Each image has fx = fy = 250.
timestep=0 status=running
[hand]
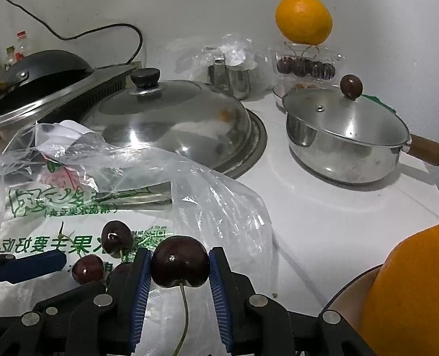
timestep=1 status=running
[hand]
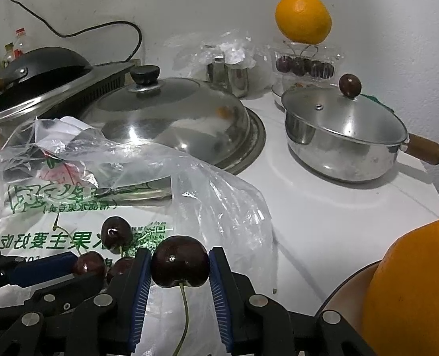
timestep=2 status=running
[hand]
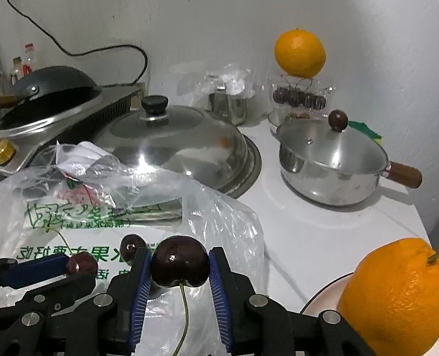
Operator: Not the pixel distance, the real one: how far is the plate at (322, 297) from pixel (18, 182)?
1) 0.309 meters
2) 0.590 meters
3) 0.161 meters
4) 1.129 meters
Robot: 1
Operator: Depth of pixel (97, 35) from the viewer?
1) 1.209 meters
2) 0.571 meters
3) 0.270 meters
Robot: 2
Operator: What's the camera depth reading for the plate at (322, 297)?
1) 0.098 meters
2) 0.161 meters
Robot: 2
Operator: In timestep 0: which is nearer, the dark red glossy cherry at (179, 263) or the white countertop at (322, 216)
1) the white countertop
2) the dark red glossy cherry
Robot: 2
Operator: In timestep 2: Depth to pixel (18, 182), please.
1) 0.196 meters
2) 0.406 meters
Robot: 1
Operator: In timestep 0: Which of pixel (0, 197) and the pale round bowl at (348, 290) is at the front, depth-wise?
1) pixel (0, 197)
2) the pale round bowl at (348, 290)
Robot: 2
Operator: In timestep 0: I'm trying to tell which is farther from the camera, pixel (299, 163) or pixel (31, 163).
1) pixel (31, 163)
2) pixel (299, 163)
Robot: 2
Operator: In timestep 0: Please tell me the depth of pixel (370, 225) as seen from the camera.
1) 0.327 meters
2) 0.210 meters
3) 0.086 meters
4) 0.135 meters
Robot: 2
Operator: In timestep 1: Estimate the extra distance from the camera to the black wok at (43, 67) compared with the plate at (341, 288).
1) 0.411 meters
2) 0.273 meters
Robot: 2
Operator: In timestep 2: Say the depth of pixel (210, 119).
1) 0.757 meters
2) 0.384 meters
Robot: 2
